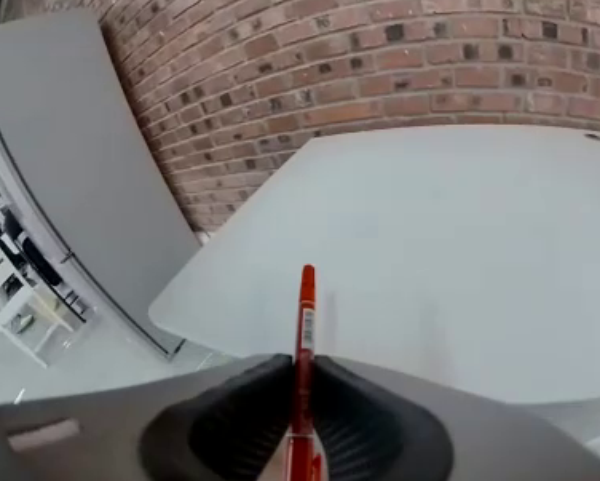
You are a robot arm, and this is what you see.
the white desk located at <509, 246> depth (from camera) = 20.6 cm
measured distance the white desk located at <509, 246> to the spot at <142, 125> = 130.6 cm
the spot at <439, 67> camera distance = 45.6 cm
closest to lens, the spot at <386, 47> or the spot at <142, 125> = the spot at <386, 47>
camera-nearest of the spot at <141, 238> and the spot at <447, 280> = the spot at <447, 280>
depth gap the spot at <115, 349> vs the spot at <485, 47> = 79.3 cm
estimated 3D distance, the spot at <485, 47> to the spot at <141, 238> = 131.1 cm
